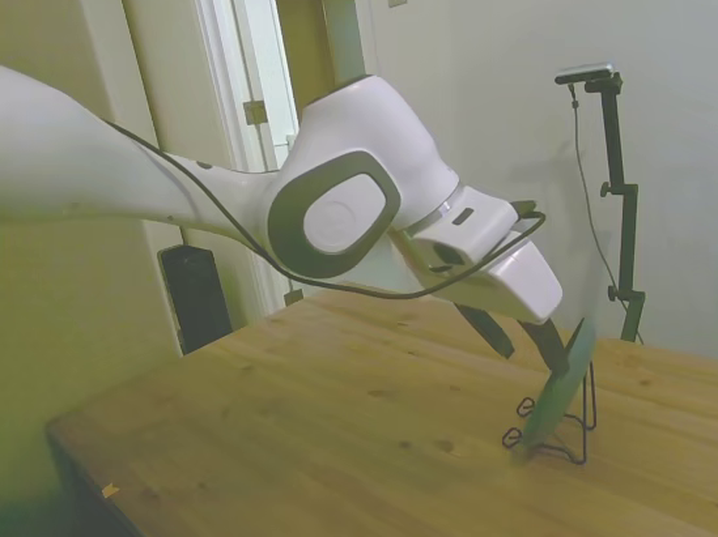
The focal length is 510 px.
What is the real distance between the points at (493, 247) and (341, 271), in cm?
12.6
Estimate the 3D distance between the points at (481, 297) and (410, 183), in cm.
13.5
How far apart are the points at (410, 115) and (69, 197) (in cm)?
26.1
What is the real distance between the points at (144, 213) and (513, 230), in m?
0.32
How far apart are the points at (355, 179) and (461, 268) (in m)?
0.12
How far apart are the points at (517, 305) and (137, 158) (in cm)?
34.2
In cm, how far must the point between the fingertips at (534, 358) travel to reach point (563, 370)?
4.8
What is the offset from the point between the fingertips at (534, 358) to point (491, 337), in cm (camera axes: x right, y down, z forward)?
-4.4, -1.8, 2.2
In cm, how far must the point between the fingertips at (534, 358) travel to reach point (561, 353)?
5.5
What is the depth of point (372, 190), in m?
0.41
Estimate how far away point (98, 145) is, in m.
0.37
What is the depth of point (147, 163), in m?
0.43
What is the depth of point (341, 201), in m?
0.40
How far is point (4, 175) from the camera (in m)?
0.31
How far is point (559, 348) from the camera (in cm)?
50.4
